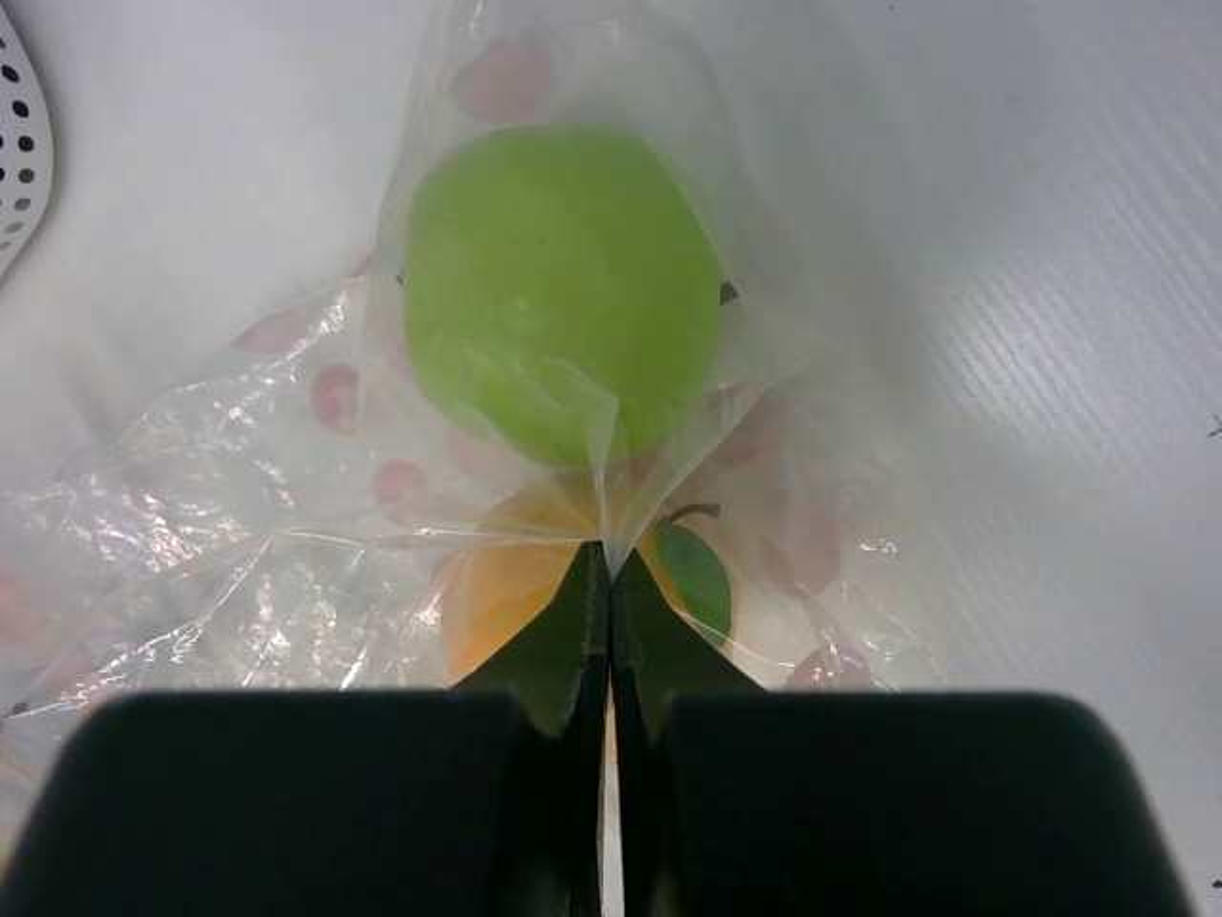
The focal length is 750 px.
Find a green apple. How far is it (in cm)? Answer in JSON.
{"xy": [562, 277], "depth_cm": 15.4}
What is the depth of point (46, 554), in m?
0.36
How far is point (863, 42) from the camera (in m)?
0.18
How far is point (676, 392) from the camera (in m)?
0.16
